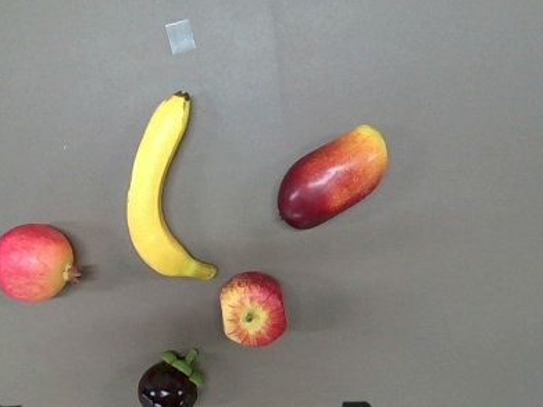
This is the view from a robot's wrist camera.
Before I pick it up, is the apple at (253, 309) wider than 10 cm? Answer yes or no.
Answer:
no
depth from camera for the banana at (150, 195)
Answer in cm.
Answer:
roughly 52.2 cm
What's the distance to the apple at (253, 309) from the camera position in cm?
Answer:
roughly 50.7 cm
